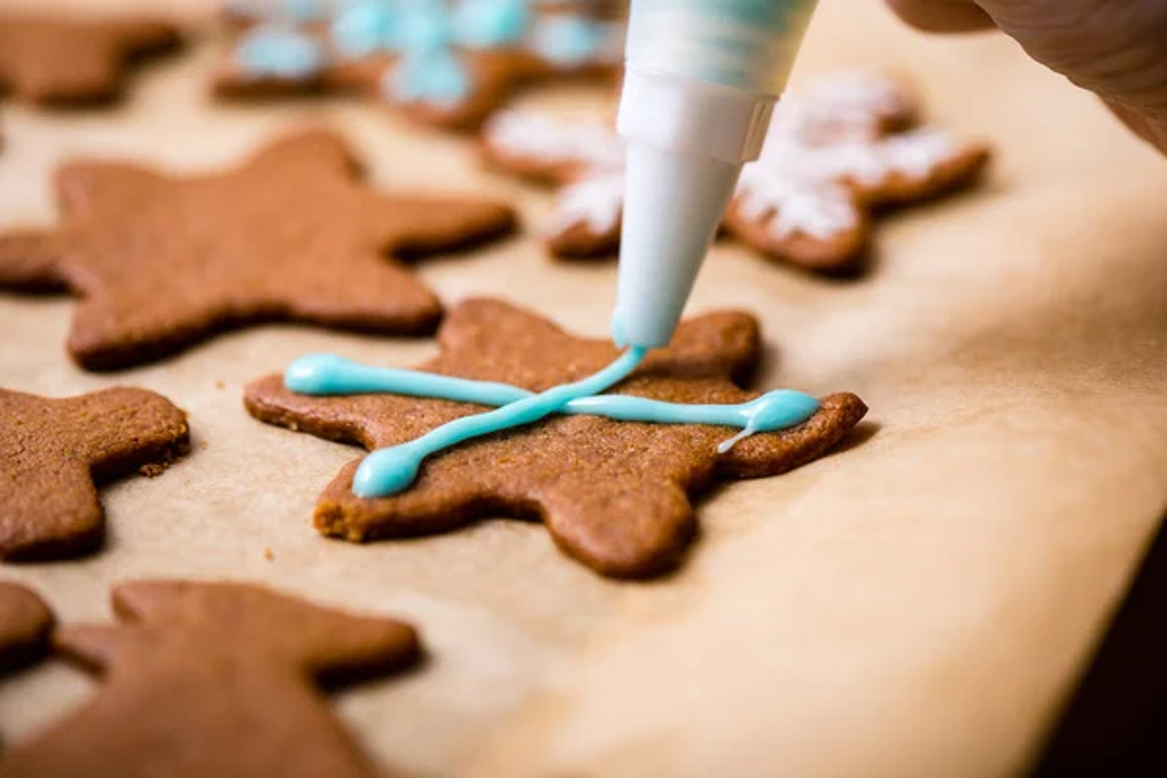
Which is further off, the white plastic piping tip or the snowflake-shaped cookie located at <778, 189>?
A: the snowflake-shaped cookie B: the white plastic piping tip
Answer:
A
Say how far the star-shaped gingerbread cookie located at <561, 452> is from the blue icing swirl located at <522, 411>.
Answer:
0.8 centimeters
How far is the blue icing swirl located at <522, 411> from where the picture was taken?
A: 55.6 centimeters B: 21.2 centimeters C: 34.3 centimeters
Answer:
B
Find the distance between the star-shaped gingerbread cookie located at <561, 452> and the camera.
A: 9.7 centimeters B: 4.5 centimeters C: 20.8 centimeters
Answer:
C
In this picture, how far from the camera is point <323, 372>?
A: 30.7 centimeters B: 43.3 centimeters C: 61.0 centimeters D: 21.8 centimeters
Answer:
D
